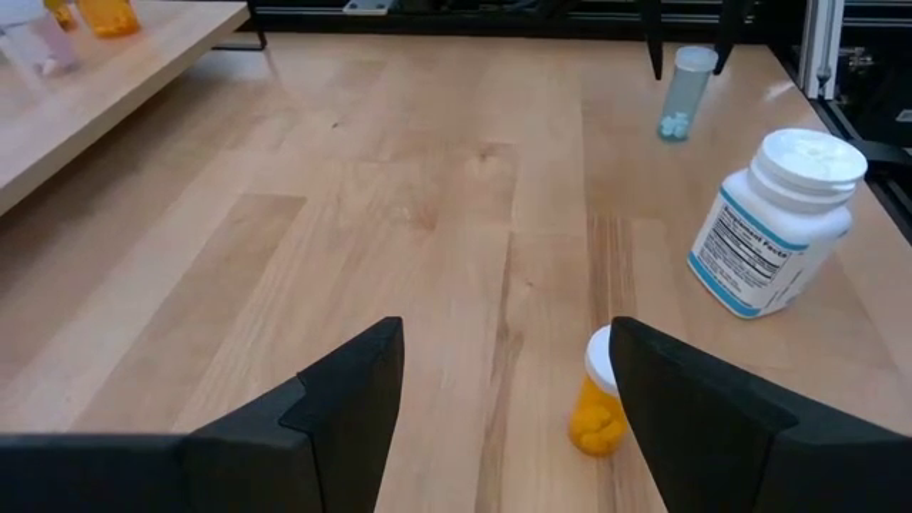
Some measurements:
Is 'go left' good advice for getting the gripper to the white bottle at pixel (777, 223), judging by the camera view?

No.

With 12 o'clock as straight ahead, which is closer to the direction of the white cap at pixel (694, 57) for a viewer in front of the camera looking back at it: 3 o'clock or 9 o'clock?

9 o'clock.

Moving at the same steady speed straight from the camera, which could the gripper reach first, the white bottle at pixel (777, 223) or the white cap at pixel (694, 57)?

The white bottle.

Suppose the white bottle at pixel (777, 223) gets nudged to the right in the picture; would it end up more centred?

No.

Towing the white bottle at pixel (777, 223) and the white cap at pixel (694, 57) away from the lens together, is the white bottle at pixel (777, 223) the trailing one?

Yes.

